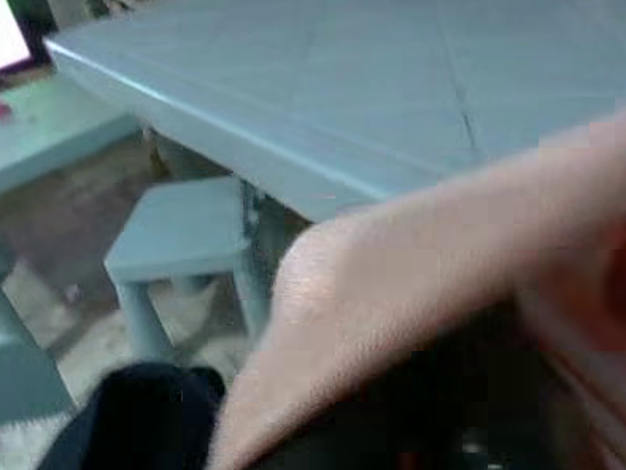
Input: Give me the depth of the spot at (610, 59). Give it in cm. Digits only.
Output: 38.3
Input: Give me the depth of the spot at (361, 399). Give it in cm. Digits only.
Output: 6.1
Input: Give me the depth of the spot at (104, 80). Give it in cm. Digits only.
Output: 66.6
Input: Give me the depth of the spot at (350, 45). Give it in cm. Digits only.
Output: 52.2
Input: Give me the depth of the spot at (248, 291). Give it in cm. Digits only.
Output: 109.5
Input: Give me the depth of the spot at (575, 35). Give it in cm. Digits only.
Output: 43.0
